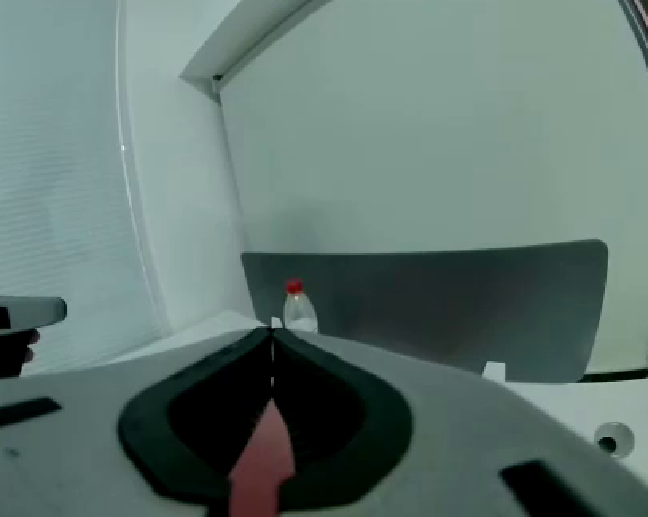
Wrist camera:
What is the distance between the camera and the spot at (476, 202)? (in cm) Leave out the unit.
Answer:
47.2
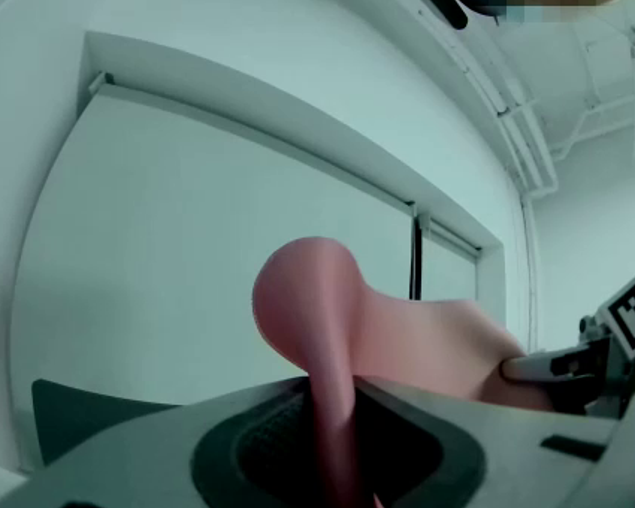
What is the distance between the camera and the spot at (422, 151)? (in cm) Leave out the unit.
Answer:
84.8
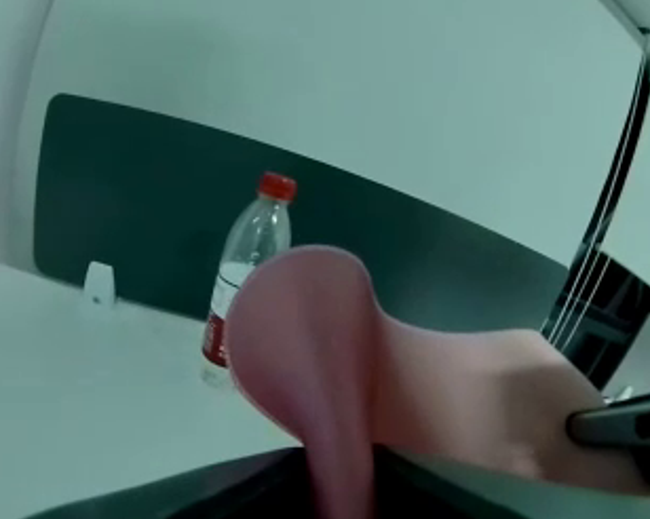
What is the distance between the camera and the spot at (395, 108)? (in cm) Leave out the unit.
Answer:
52.5
